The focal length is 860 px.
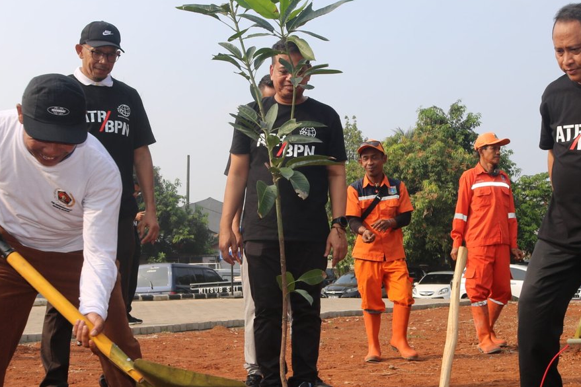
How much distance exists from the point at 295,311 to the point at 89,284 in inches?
77.6

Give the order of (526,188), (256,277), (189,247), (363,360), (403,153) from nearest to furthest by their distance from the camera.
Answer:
(256,277)
(363,360)
(403,153)
(526,188)
(189,247)

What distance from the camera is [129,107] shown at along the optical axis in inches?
217

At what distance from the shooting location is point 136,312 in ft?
52.1

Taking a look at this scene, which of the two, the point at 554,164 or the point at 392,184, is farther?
the point at 392,184

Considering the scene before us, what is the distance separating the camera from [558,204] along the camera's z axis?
4.38 meters

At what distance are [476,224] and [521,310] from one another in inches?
169

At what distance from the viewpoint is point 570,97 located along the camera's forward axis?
4.37 meters

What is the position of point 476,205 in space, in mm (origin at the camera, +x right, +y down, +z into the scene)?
(1853, 117, 8632)

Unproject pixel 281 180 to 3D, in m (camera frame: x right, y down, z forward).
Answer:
(-0.06, -0.08, 5.46)

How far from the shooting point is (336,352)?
901 cm

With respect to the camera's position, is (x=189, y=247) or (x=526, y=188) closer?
(x=526, y=188)

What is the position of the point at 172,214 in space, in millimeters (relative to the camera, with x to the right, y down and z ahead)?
(-7969, 1464, 58529)

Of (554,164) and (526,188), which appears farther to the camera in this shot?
(526,188)

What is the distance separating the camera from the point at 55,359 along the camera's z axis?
5.21 m

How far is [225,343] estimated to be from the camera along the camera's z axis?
10249 mm

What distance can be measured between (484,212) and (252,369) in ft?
11.8

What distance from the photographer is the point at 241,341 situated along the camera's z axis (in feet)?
34.6

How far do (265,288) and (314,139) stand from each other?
1.89 meters

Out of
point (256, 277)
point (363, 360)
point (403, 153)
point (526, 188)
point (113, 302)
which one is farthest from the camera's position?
point (526, 188)

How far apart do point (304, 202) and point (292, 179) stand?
2033mm

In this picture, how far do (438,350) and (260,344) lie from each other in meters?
4.35

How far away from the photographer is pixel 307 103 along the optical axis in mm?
5440
